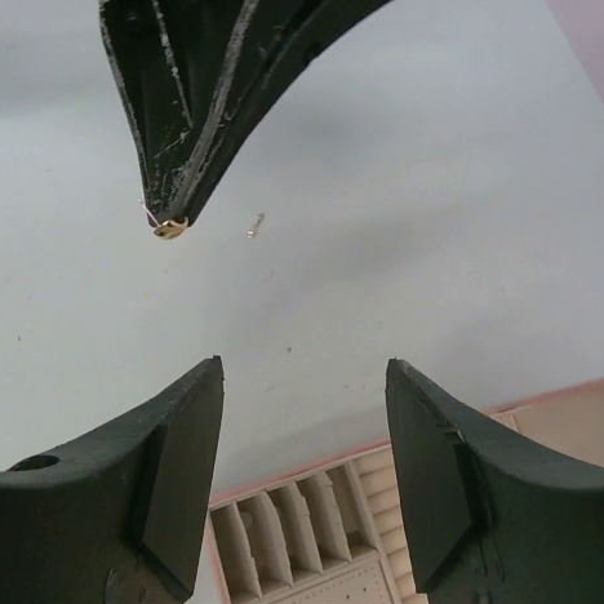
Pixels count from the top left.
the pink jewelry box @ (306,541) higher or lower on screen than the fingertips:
Lower.
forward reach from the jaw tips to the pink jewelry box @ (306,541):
0.9 centimeters.
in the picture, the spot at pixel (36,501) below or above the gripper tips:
Below.
